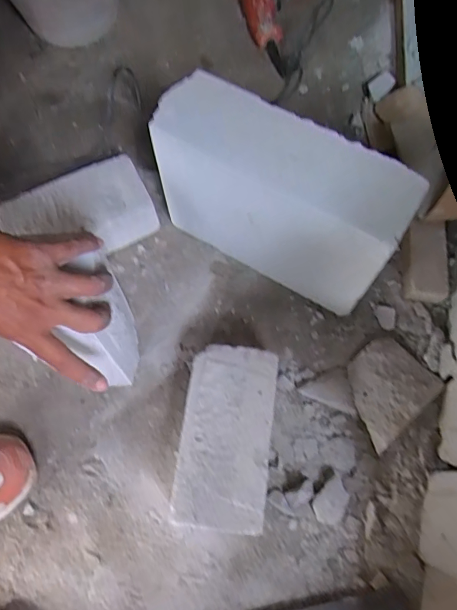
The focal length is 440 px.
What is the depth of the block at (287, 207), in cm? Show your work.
Endpoints: (151, 118), (396, 249)
Physical size ≈ 34.8 cm
Size in the image = sqrt((396 - 151)^2 + (249 - 118)^2) = 278 px
Depth = focal length * physical size / size in the image = 440 * 34.8 / 278 = 55.1 cm
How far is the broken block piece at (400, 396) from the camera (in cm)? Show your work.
Endpoints: (438, 377), (373, 445)
Physical size ≈ 12.0 cm
Size in the image = sqrt((438 - 373)^2 + (445 - 377)^2) = 94 px
Depth = focal length * physical size / size in the image = 440 * 12.0 / 94 = 56.2 cm
